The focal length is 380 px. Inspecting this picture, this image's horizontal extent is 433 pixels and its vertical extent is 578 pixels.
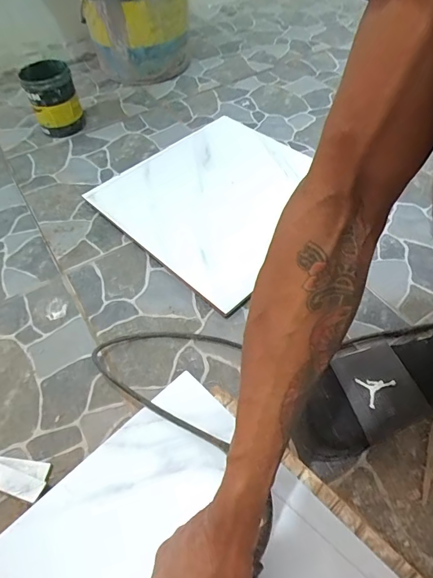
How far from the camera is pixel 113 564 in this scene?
0.384 metres

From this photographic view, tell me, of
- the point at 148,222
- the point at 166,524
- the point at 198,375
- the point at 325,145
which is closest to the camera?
the point at 325,145

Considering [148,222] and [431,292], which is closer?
[431,292]

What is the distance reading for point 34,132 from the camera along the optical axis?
94.6 cm

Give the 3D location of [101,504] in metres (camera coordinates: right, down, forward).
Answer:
(-0.123, 0.232, 0.412)

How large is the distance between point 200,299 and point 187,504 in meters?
0.294

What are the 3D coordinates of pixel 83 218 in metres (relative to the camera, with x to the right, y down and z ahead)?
(-0.260, -0.138, 0.749)

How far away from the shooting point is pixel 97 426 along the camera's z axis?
0.498 m

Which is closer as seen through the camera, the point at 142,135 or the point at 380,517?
the point at 380,517

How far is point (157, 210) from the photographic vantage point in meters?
0.753

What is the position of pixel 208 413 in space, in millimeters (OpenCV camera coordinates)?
(-10, 153, 471)

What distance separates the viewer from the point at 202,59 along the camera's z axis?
1.150 m

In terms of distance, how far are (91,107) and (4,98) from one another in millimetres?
246

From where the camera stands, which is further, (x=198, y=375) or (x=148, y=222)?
(x=148, y=222)

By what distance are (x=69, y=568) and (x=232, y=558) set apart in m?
0.202

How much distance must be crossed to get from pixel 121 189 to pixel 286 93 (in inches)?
21.80

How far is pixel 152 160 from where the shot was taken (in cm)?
81.9

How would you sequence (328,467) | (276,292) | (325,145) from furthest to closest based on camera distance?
1. (328,467)
2. (276,292)
3. (325,145)

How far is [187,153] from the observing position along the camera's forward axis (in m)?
0.809

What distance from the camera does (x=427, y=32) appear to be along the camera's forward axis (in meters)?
0.183

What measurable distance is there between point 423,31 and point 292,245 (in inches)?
5.35

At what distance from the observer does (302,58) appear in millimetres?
1137

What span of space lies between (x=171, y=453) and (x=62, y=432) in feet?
0.519
